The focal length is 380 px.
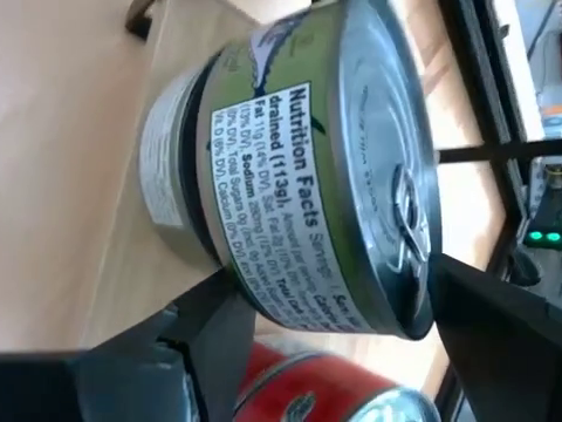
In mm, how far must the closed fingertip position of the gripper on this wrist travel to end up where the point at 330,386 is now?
33

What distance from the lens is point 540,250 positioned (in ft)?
9.576

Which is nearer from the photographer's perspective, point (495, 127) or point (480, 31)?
point (480, 31)

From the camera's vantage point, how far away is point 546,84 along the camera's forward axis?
121.68 inches

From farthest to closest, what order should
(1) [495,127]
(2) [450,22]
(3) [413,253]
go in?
1. (1) [495,127]
2. (2) [450,22]
3. (3) [413,253]

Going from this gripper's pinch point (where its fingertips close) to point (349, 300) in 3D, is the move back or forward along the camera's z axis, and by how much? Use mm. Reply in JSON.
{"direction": "back", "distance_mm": 27}

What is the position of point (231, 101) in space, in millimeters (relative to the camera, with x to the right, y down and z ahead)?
(-11, -25, 87)

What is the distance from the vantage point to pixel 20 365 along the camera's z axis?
0.037 m

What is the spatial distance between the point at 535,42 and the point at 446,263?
3.733m

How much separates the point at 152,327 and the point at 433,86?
1.130 feet

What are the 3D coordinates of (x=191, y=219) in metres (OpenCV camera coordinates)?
(-0.024, 0.002, 0.105)

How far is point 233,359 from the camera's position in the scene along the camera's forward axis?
0.276ft

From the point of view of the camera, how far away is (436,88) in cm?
34.2

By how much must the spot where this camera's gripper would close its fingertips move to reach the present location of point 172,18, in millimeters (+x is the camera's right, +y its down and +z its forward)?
(-54, -85, 26)

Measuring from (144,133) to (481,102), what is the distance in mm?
385

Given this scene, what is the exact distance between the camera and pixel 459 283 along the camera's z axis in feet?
0.276

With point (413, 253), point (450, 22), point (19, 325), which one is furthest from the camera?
point (450, 22)

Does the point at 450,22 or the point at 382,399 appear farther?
the point at 450,22

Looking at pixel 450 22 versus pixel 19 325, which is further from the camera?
pixel 450 22

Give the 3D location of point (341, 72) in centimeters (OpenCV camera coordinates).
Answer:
(1.2, -2.8, 7.5)

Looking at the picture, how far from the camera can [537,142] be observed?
0.717 ft

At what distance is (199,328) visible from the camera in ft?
0.218

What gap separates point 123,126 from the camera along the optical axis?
0.548 feet

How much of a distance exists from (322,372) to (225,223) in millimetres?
63

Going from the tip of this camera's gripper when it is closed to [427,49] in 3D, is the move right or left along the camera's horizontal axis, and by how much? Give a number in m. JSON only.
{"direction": "right", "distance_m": 0.115}

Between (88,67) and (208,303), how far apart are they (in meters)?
0.128
